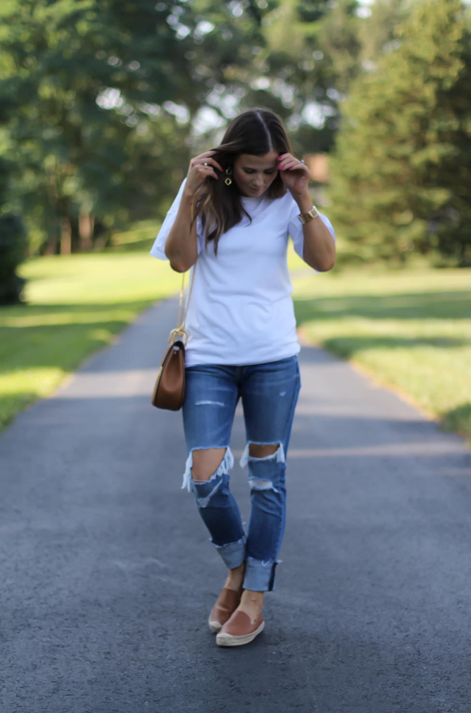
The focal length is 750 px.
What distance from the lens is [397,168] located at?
30500mm

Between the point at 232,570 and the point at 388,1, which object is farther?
the point at 388,1

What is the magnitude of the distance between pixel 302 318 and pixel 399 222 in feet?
53.1

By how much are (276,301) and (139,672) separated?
145 centimetres

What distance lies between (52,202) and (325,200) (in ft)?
84.5

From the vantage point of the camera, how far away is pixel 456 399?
733 centimetres

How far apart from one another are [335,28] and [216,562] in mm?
59630

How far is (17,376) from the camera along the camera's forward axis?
9.58 m

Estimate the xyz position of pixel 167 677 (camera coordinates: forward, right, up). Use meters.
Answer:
(2.62, -0.24, -1.12)

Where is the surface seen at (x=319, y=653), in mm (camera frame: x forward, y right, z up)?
(2781, 313, -1107)

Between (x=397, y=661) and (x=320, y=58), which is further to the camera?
(x=320, y=58)

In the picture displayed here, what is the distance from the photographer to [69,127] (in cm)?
5150

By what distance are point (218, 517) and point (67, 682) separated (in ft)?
2.58

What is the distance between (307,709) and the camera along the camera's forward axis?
2402mm

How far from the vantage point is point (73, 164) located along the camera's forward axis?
5188 cm

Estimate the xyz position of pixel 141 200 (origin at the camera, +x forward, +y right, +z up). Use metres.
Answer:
(54.81, -6.91, 11.49)

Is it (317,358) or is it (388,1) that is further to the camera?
(388,1)

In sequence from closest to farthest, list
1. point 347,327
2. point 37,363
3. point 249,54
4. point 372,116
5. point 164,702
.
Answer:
point 164,702, point 37,363, point 347,327, point 372,116, point 249,54

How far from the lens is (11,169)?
52.7ft

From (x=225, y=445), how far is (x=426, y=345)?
28.7ft

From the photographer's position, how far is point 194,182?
8.96ft

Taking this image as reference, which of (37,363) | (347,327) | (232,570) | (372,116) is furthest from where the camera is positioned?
(372,116)

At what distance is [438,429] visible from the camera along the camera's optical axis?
256 inches
